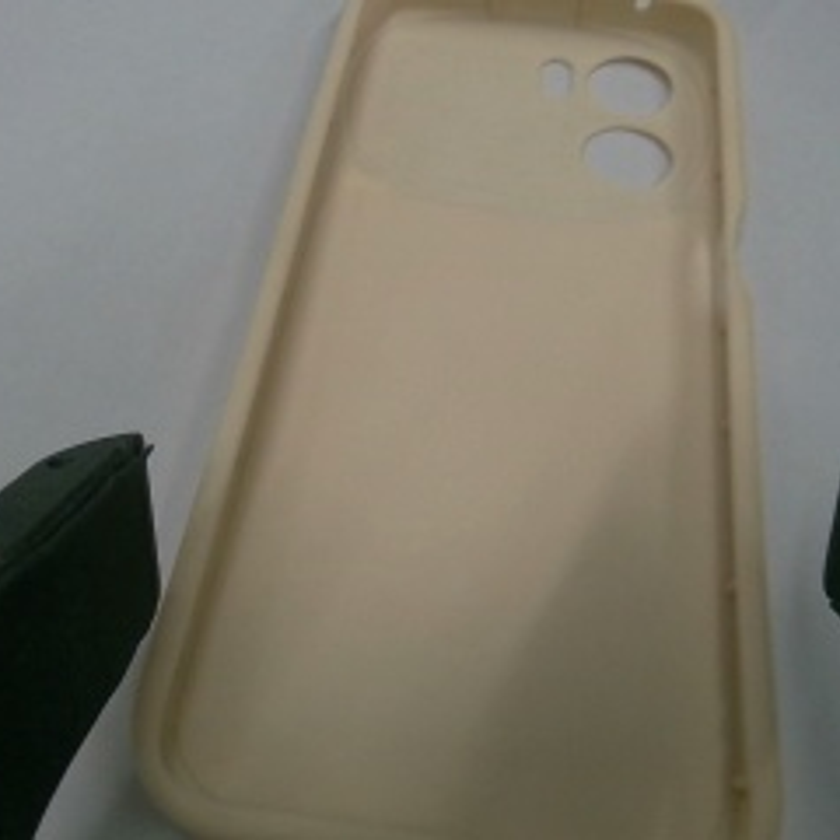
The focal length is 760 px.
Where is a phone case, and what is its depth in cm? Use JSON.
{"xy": [456, 659], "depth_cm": 9.5}
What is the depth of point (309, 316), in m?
0.127
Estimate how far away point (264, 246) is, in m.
0.142
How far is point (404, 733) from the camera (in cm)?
9.1
